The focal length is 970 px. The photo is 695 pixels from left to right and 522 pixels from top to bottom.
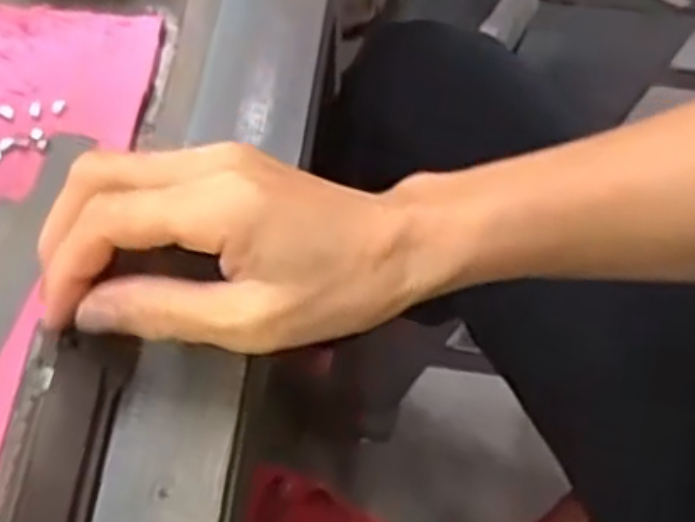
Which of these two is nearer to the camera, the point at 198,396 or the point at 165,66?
the point at 198,396

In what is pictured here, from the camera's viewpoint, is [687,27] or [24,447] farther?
[687,27]

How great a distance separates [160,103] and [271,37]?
5.8 centimetres

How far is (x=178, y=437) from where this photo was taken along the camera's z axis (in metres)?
0.36

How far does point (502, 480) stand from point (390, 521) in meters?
0.13

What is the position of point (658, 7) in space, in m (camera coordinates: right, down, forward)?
(0.188, -0.153, 0.575)

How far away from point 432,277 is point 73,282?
122 mm

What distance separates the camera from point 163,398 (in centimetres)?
36.4

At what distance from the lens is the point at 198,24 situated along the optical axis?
441 mm

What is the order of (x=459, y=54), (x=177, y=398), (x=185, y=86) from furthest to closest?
(x=459, y=54) → (x=185, y=86) → (x=177, y=398)

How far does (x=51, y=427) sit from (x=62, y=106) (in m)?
0.14

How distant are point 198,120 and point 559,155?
0.491 ft

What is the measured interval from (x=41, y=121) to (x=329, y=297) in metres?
0.16

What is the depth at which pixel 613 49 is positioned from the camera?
613 millimetres

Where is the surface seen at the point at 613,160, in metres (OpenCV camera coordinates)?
(0.101, -0.039, 0.369)

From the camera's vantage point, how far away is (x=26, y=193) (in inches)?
15.30

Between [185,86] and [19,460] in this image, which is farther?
[185,86]

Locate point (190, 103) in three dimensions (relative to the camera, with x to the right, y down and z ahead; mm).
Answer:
(-69, -70, 424)

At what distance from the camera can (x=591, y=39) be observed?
1.990 feet

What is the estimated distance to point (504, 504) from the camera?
1.05 m

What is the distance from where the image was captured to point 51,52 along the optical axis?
41.7 cm

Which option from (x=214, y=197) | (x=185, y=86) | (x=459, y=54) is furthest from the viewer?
(x=459, y=54)

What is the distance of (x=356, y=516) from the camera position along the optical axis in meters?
1.03
